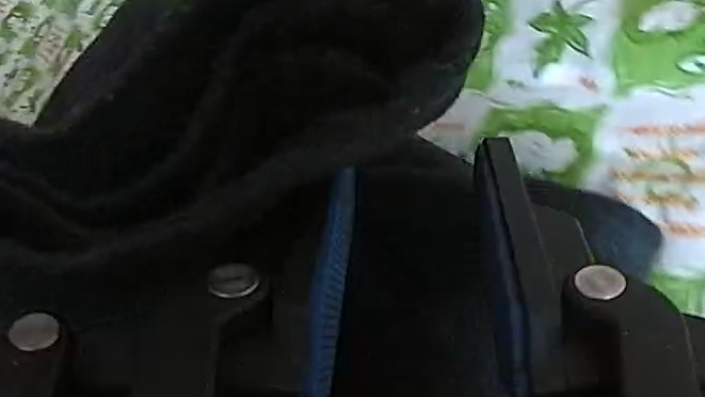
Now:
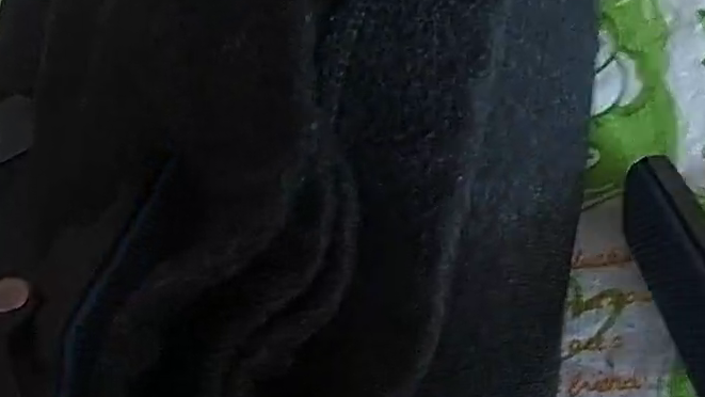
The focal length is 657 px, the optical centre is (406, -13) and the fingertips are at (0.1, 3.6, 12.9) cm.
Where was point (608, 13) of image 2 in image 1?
[658, 289]
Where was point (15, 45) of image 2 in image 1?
[104, 56]
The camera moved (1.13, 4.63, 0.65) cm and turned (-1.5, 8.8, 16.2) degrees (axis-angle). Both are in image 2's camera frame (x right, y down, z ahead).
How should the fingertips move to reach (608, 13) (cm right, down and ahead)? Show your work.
In image 1: (658, 289)
Lens distortion: too large to triangulate
Estimated depth ≈ 13.9 cm
Right of the camera = (x − centre x) × depth / focal length = (608 − 406) × 13.9 / 657 = 4.3 cm
Down from the camera = (y − centre y) × depth / focal length = (13 − (-13)) × 13.9 / 657 = 0.6 cm
Offset = (right, down, depth) − fingertips = (4.3, 0.6, 13.9) − (0.1, 3.6, 12.9) = (4.2, -3.0, 1.0) cm
Between the fingers? no
